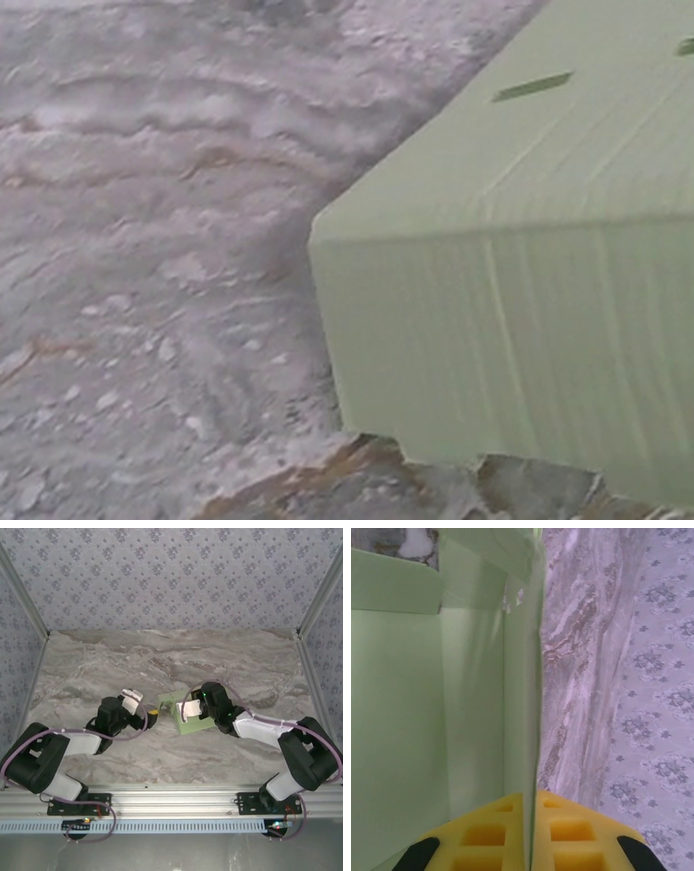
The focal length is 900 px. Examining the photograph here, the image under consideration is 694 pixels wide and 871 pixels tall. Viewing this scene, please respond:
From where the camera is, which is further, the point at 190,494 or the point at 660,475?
the point at 190,494

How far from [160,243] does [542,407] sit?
0.344 feet

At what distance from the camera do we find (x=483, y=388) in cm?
14.9

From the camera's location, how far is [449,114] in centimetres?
18.3

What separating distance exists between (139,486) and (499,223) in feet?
0.296

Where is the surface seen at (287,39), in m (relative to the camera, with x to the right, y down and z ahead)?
(-0.017, -0.063, 0.252)

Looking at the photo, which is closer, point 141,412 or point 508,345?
point 508,345

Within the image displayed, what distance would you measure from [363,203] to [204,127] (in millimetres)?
82

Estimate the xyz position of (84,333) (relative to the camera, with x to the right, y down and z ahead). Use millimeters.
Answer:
(-56, 16, 196)

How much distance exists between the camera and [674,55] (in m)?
0.145

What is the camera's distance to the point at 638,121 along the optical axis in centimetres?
13.3

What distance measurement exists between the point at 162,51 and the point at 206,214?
6.2 centimetres

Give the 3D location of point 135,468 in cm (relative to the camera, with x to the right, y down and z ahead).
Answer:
(-4.1, 4.1, 17.8)

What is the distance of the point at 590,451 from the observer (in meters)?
0.137

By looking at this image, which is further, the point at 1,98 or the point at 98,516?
the point at 1,98

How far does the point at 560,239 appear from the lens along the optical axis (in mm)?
127

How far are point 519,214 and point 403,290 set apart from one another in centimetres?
3.0

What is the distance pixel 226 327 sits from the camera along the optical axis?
197 mm

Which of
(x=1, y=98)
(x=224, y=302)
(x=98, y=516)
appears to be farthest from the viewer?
(x=1, y=98)

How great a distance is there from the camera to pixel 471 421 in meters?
0.154

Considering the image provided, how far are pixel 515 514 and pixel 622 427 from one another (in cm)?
4.9

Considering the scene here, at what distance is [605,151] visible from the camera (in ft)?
0.429

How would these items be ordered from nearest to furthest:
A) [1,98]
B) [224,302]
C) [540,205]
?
[540,205]
[224,302]
[1,98]
